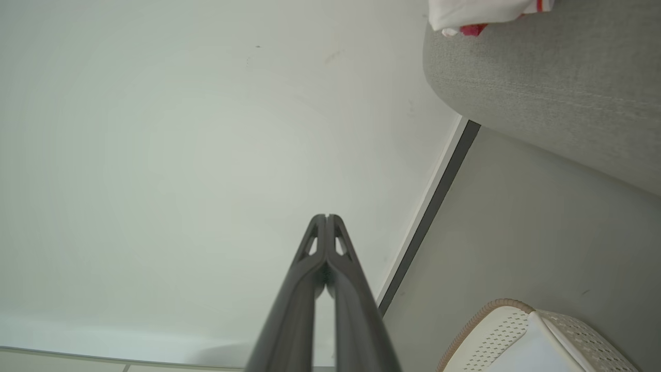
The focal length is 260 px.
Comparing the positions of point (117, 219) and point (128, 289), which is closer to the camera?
point (117, 219)

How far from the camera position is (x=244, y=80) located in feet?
1.870

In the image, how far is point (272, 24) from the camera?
52.2cm

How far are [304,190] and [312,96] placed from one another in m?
0.248

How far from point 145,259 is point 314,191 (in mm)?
585

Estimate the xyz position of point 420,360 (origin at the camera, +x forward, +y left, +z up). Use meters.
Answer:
(0.785, -0.291, -0.491)

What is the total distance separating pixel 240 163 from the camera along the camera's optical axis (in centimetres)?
66.1

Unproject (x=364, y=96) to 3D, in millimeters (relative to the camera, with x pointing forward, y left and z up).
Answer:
(606, -85, 265)

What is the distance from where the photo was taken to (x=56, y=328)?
0.901 m

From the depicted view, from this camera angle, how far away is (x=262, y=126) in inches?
24.47

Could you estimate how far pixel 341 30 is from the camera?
0.537 m

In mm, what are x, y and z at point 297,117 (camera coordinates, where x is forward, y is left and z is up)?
(616, 77, 218)

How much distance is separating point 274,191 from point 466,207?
1.762 ft

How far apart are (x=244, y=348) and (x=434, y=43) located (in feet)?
3.823

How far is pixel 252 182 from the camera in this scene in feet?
2.260

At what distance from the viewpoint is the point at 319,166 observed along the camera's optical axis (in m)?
0.680

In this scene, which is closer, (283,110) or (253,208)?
(283,110)

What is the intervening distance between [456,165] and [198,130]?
0.693m

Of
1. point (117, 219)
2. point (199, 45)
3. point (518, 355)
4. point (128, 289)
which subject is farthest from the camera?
point (128, 289)

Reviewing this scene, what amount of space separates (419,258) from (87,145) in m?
1.026

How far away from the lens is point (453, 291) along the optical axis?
2.287 ft

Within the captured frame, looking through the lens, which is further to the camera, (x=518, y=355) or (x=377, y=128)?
(x=377, y=128)

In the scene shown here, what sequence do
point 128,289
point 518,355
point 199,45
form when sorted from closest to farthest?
point 518,355, point 199,45, point 128,289
